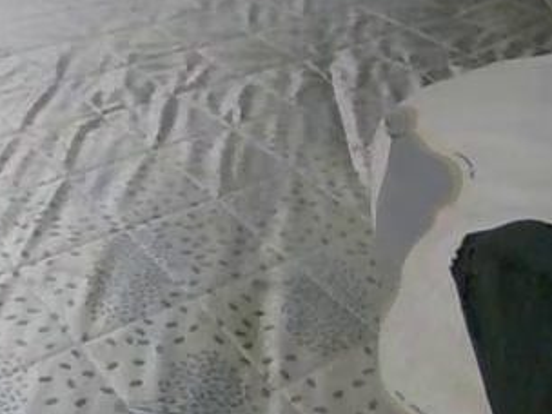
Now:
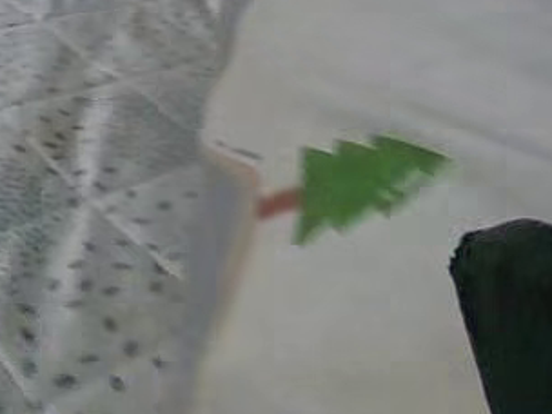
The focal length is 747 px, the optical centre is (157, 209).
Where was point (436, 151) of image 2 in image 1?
out of view
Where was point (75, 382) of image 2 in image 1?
out of view
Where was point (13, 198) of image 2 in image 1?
[220, 390]
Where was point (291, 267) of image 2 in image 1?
out of view
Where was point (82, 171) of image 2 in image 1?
[269, 360]
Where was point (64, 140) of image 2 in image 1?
[250, 327]
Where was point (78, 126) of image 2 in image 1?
[260, 311]
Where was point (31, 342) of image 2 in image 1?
out of view
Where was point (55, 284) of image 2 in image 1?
out of view
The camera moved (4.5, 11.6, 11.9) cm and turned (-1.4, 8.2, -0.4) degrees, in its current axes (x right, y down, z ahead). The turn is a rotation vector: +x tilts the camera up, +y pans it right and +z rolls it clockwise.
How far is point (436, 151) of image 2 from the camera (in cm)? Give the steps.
Match in image 1: out of view, so can't triangulate
Depth by eye ≈ 20.8 cm
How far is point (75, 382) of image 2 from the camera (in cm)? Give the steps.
Match in image 1: out of view, so can't triangulate
Depth by eye ≈ 30.2 cm
